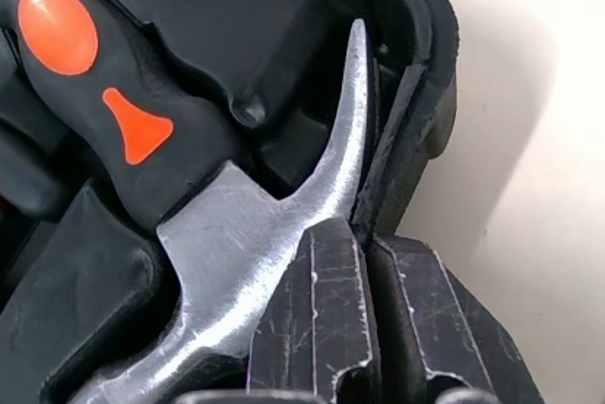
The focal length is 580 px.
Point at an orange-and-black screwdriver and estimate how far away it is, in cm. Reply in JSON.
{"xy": [161, 141], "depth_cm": 10.6}
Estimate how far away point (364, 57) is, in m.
0.104
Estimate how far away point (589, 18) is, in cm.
13.1
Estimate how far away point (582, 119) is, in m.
0.123
